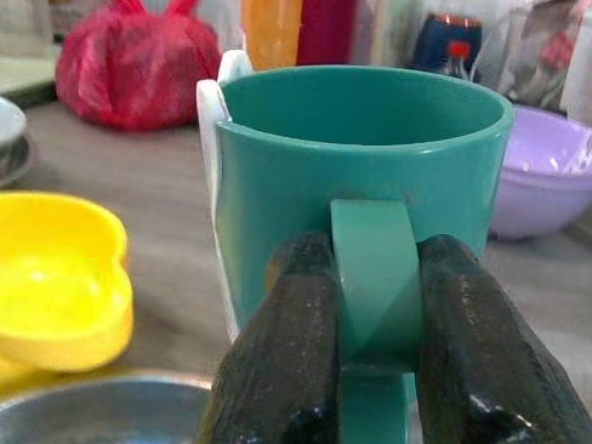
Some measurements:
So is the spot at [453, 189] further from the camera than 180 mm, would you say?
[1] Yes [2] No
2
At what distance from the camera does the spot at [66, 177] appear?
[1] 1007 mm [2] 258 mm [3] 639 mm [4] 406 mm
4
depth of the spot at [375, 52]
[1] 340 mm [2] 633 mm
2
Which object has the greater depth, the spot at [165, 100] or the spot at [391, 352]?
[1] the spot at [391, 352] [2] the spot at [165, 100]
2
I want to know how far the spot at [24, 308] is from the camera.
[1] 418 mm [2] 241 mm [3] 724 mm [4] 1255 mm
2
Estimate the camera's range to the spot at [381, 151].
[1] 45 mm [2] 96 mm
2
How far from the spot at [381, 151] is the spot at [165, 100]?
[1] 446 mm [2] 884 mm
1
